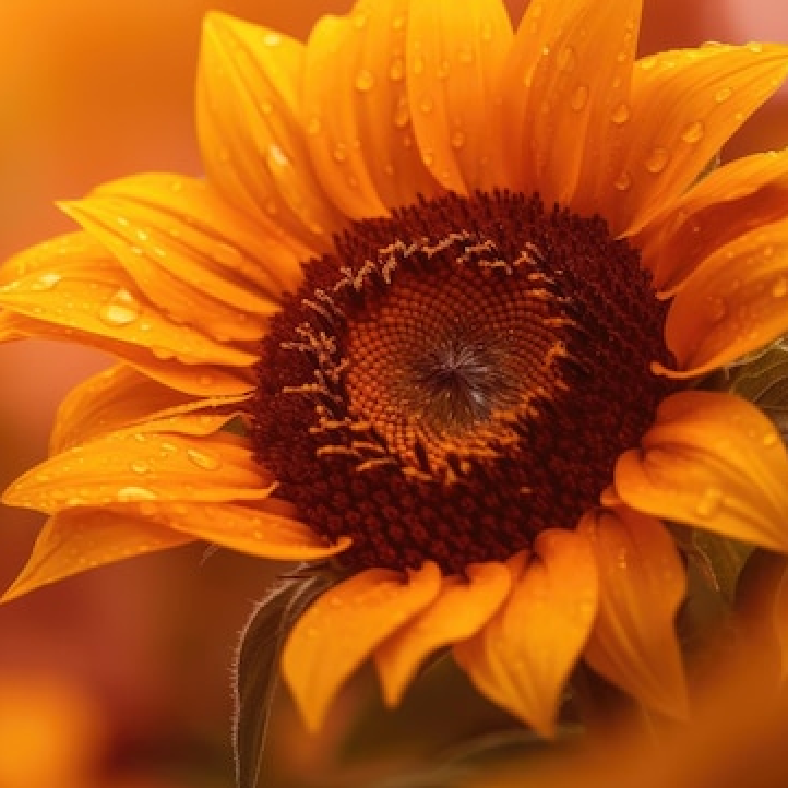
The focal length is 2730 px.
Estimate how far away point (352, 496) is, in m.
0.419
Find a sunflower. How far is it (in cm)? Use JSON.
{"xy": [448, 328], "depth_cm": 44.1}
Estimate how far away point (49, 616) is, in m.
0.493
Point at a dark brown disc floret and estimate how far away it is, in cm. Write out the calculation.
Location: (457, 380)
Edge pixels: (278, 481), (645, 276)
Apparent span = sqrt((645 - 278)^2 + (481 - 276)^2) = 420 px
Physical span ≈ 6.6 cm
Depth = focal length * physical span / apparent span = 2730 * 6.6 / 420 = 42.9 cm
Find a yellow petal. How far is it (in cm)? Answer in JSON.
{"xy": [118, 350], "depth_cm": 44.4}
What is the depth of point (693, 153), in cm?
42.0
